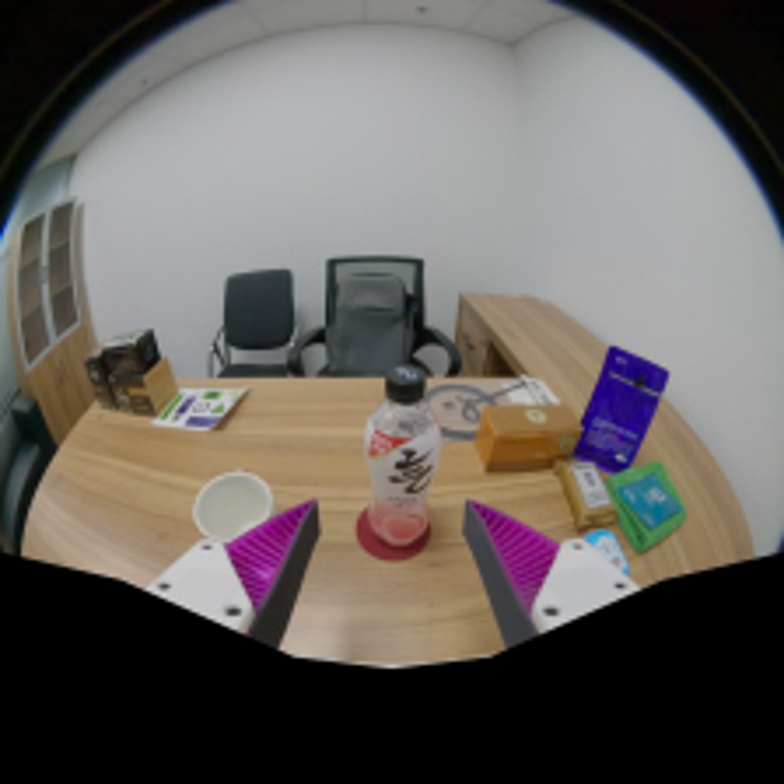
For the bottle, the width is 6.0 cm.
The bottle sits 23.0 cm from the camera.
